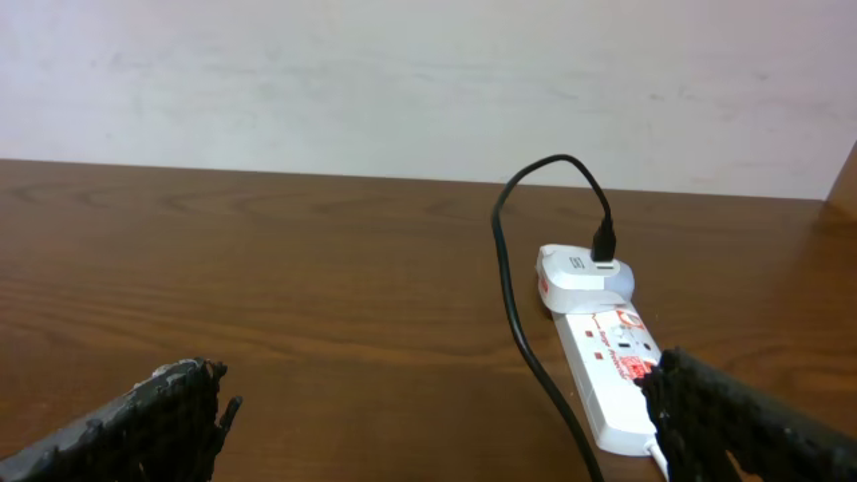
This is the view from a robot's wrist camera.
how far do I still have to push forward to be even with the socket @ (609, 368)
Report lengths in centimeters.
Around 16.0 centimeters.
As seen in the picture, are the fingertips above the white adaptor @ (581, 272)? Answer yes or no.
No.
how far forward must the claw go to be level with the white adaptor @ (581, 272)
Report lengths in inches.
Around 8.8 inches.
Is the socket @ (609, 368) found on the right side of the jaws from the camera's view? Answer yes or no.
Yes.
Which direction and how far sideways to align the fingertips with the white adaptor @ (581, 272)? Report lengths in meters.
0.120 meters right.
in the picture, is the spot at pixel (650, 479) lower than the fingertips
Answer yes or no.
Yes.
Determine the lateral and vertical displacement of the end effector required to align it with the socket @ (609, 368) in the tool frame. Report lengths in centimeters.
12.5 centimeters right; 13.1 centimeters down.
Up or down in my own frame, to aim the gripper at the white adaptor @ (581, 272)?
Down.
